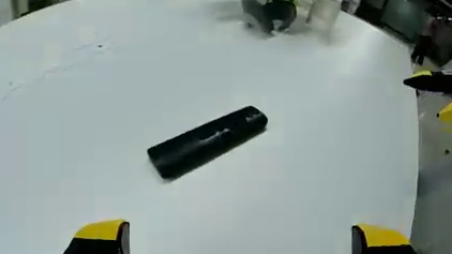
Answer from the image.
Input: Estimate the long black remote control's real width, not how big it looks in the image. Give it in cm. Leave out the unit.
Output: 3.8
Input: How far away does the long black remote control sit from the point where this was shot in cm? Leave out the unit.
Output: 22.3
